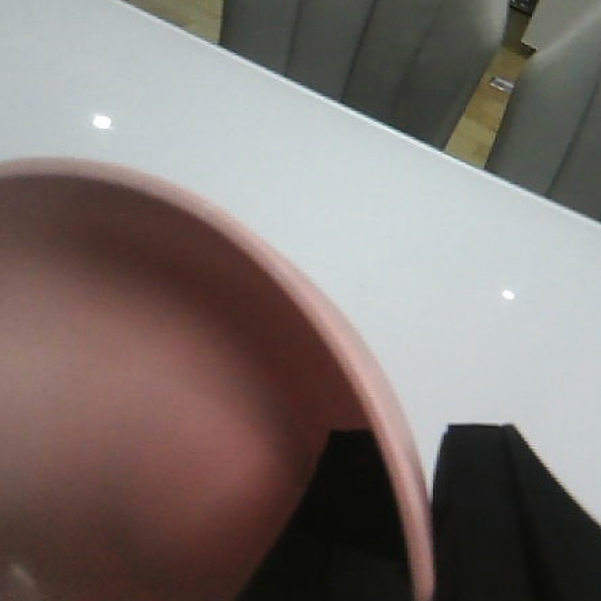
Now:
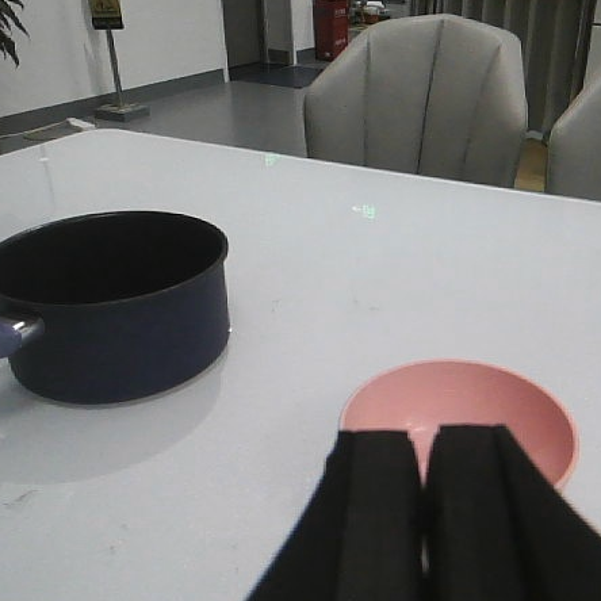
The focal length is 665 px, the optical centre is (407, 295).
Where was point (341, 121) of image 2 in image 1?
out of view
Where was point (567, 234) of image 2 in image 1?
[525, 265]
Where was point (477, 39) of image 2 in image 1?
out of view
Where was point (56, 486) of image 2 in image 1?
out of view
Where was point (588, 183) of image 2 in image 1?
[549, 132]
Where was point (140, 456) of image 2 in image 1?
out of view
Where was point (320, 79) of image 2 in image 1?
out of view
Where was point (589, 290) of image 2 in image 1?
[539, 379]
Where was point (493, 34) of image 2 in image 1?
out of view
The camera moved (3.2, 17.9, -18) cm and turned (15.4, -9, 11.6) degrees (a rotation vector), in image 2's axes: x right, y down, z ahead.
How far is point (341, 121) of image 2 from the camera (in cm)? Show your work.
In image 1: out of view, so can't triangulate
Depth by eye ≈ 143.1 cm
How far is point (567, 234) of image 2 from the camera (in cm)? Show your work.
In image 1: (525, 265)
Lens distortion: small
With the camera's turn undone = (525, 265) rotated by (-15.4, 9, -11.6) degrees = (650, 412)
Shift in y = 412 - 234 = 178 px
Pixels from centre = 412 - 295 = 117 px
Depth = (focal length · move down - pixels from centre · move ahead) / shift = (665 · 17.9 - 117 · (-18)) / 178 = (11903.5 - (-2106)) / 178 = 14009.5 / 178 = 78.7 cm
